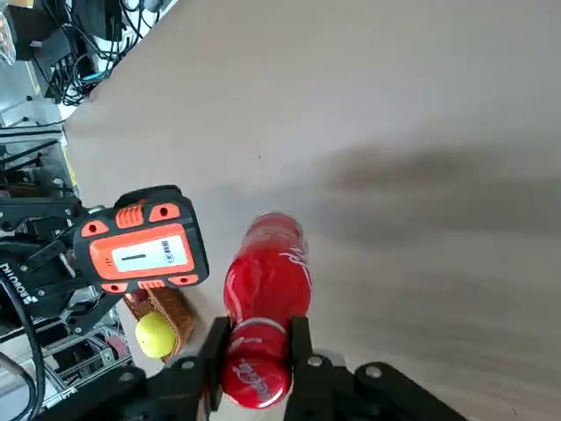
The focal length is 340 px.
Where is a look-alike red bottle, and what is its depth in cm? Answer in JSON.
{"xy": [267, 287], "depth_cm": 16.6}
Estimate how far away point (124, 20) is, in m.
0.711
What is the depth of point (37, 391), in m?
0.284
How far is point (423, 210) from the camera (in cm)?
38.3
